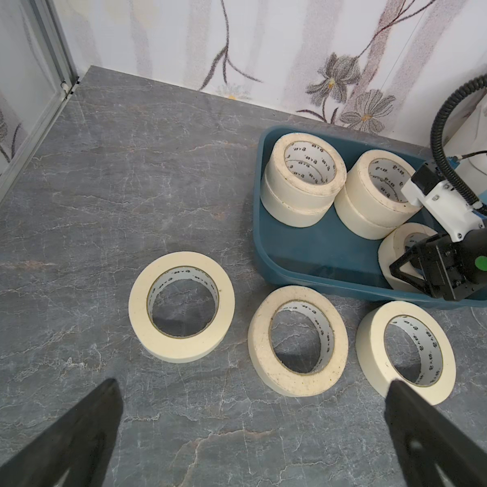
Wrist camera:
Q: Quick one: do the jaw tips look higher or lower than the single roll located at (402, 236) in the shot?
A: Lower
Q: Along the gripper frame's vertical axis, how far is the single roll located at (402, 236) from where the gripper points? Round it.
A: 9 cm down
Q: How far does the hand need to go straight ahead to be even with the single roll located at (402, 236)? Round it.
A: Around 31 cm
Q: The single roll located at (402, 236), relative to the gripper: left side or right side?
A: Right
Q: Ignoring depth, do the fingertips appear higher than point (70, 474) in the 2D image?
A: Yes
